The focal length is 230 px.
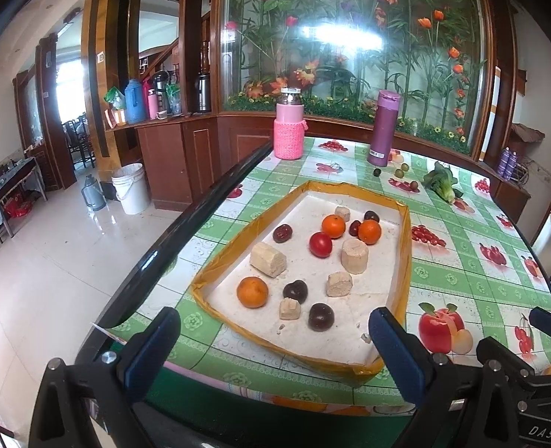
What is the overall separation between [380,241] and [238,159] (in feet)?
4.478

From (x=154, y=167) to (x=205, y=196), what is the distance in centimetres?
140.4

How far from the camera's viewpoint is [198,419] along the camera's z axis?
122 millimetres

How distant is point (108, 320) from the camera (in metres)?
0.186

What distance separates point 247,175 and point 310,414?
43.8cm

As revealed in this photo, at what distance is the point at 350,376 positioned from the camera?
137 millimetres

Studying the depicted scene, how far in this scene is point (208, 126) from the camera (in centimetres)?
138.1

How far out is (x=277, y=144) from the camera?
0.557 meters

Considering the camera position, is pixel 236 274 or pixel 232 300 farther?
pixel 236 274

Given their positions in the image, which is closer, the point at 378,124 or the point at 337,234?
the point at 337,234

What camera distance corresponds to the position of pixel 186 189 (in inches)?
61.24

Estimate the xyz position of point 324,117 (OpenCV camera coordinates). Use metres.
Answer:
(0.299, -0.662, 1.275)

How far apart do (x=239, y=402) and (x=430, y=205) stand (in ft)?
1.681

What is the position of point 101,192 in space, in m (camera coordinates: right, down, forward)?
(-1.750, -0.364, 1.798)

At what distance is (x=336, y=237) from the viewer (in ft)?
1.028

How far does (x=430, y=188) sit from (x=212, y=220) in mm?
540

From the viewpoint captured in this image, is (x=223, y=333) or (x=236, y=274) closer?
(x=223, y=333)

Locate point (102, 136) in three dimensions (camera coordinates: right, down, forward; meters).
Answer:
(-1.561, -0.835, 1.519)

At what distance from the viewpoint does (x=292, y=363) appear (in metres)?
0.172

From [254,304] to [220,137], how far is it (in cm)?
145.0

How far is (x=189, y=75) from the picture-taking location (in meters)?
1.256

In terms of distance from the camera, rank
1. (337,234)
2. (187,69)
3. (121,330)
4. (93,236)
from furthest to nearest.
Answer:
(93,236)
(187,69)
(337,234)
(121,330)

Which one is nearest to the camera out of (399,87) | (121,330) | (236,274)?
(121,330)
